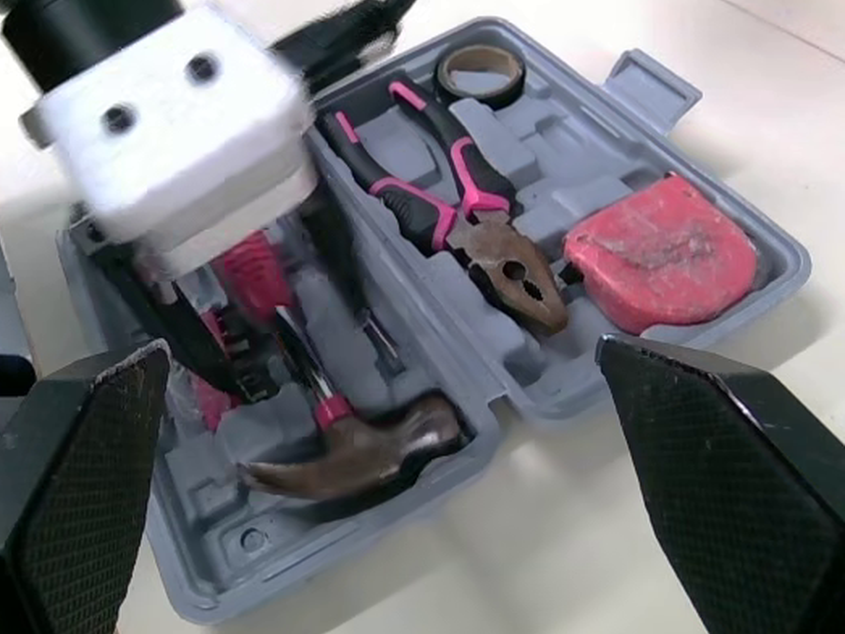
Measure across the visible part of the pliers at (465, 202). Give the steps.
Actual size ≈ 4.8 cm
Edge pixels: (416, 245), (499, 173)
Size in pixels = √((499 − 416)² + (245 − 173)²) = 110 px
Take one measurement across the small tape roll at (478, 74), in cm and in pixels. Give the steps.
Actual size ≈ 4.2 cm
Edge pixels: (437, 69), (524, 81)
Size in pixels = √((524 − 437)² + (81 − 69)²) = 88 px
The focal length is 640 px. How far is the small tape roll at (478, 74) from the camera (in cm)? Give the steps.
Depth = focal length × actual size ÷ size in pixels = 640 × 4.2 ÷ 88 = 30.5 cm
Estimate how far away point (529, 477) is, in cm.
20.9
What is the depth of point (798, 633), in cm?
6.0
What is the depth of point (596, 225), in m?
0.241
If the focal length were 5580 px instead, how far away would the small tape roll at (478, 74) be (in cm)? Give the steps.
Depth = focal length × actual size ÷ size in pixels = 5580 × 4.2 ÷ 88 = 266.3 cm
